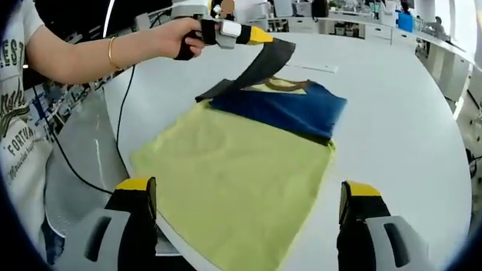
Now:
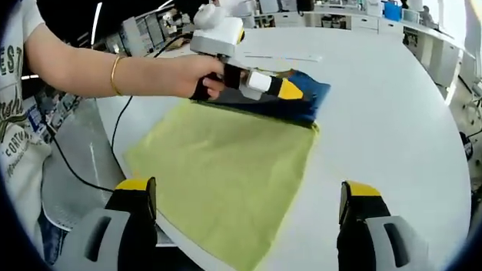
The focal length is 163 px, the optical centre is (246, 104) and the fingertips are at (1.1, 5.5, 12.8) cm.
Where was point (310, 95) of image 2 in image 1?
[327, 110]
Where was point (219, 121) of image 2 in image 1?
[231, 129]
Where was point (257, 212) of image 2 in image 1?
[269, 229]
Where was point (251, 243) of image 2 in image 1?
[260, 259]
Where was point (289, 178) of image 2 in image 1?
[303, 196]
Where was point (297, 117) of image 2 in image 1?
[313, 133]
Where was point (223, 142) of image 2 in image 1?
[234, 150]
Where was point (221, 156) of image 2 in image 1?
[233, 165]
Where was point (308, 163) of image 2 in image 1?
[323, 182]
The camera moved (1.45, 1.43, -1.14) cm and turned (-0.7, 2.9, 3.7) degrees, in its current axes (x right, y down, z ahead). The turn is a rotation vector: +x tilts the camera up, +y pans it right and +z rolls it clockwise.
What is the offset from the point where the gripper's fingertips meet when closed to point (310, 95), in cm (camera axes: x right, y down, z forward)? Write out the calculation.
Match in image 1: (327, 110)
Lens distortion: small
Without the rotation = (327, 110) rotated by (0.7, -2.9, -3.7) degrees = (317, 103)
Parallax in y = 103 - 95 = 8 px, too small to triangulate
Depth by eye ≈ 32.3 cm
Right of the camera ≈ 13.6 cm
Down from the camera ≈ -1.9 cm
From the fingertips = (right, down, depth) - fingertips = (13.6, -1.9, 32.3) - (1.1, 5.5, 12.8) = (12.5, -7.4, 19.5) cm
Between the fingers? no
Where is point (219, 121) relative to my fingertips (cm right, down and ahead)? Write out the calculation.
Match in image 1: (231, 129)
Lens distortion: small
Without the rotation = (231, 129) rotated by (0.7, -2.9, -3.7) degrees = (224, 128)
Parallax in y = 128 - 121 = 7 px, too small to triangulate
Depth by eye ≈ 33.1 cm
Right of the camera = (x - centre x) × depth / focal length = (219 - 246) × 33.1 / 163 = -5.5 cm
Down from the camera = (y - centre y) × depth / focal length = (121 - 104) × 33.1 / 163 = 3.5 cm
From the fingertips = (right, down, depth) - fingertips = (-5.5, 3.5, 33.1) - (1.1, 5.5, 12.8) = (-6.6, -2.0, 20.3) cm
Between the fingers? no
